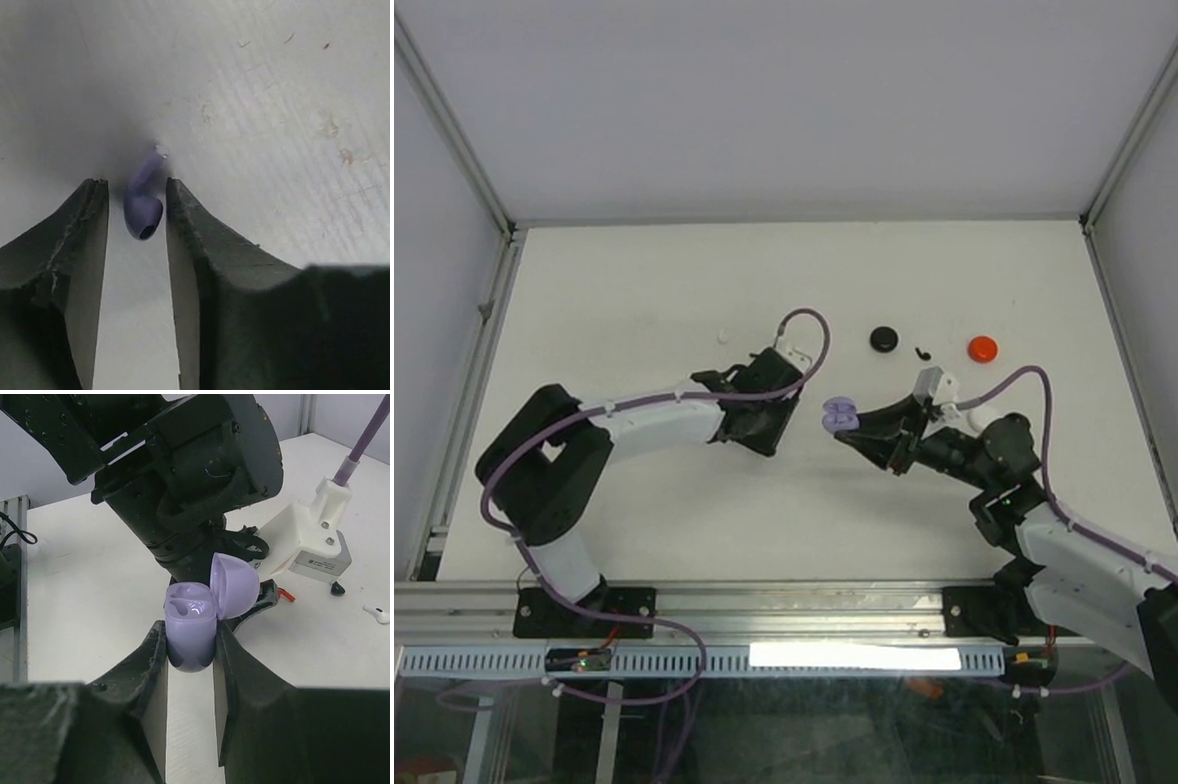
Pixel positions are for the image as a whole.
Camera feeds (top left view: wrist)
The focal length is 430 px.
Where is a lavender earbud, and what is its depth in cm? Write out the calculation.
Pixel: (144, 200)
Edges: (140, 239), (145, 160)
Apparent span = √((145 - 140)² + (239 - 160)²) = 79 px
Actual span ≈ 2.9 cm
Depth = focal length × actual span / apparent span = 430 × 2.9 / 79 = 15.8 cm
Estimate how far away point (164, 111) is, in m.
0.142
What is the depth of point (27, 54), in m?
0.135
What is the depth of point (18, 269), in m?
0.071
